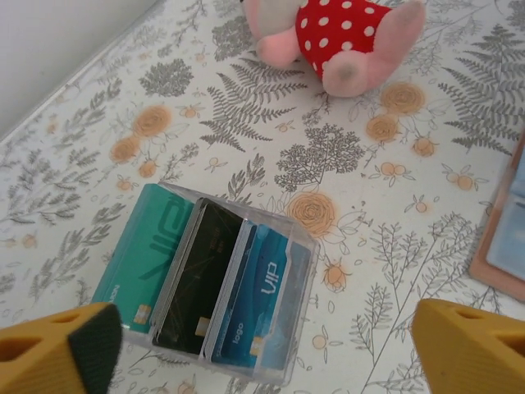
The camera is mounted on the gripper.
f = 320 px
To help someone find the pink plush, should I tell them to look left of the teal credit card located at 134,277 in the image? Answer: No
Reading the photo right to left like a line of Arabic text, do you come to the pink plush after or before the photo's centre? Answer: Before
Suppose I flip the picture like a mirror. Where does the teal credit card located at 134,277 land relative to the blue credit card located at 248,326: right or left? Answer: Right
